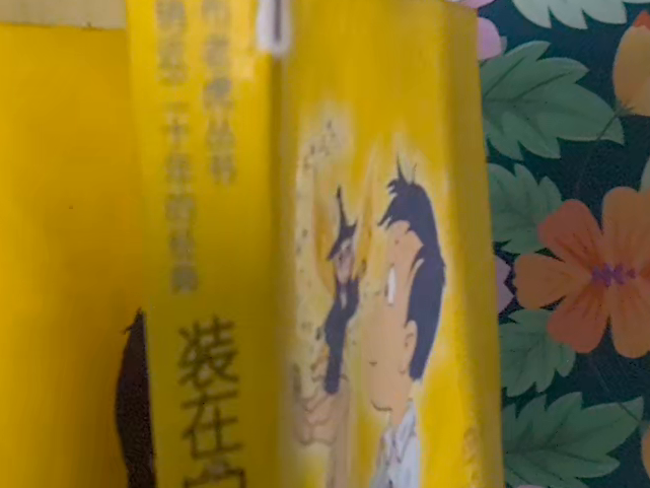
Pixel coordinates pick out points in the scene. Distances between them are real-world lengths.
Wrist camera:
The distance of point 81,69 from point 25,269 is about 3.4 cm.
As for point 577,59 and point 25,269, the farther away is point 577,59.
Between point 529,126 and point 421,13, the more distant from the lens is point 529,126.
